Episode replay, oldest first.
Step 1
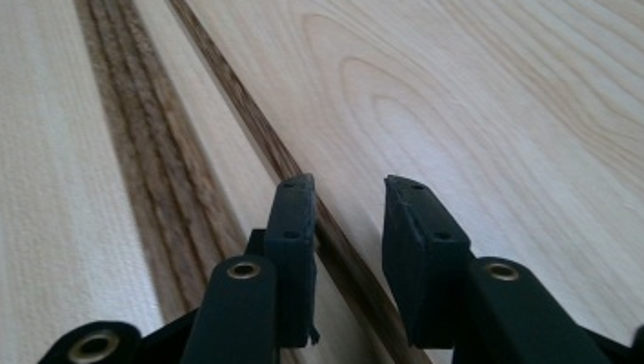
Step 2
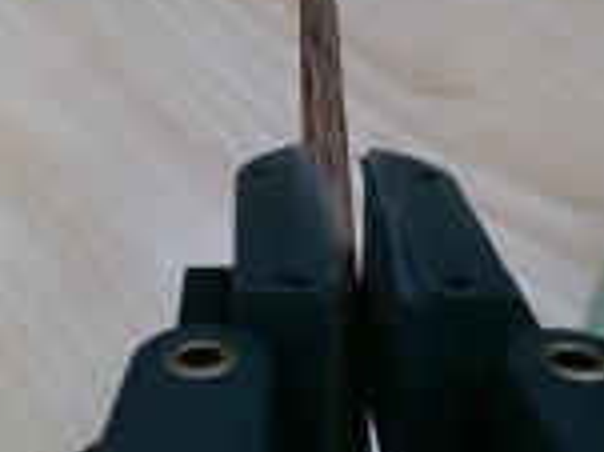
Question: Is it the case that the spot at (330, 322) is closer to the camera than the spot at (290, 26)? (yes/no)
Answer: Yes.

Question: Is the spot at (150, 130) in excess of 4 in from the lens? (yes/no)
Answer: Yes.

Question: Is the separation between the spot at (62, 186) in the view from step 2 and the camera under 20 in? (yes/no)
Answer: Yes.

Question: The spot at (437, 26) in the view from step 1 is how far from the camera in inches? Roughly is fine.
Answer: 6 in.

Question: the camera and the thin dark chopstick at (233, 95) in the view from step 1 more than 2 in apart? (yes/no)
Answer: Yes.

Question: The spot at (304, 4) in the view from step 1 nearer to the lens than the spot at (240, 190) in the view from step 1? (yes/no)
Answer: No.

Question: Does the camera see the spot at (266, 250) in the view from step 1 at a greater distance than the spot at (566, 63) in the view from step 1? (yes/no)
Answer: No.

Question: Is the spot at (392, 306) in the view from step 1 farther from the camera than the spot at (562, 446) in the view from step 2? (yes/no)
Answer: Yes.

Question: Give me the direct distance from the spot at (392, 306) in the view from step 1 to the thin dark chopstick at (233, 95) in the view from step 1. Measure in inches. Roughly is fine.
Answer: 4 in.

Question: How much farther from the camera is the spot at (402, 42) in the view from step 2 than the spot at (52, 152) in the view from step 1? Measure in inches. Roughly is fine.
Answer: 5 in.

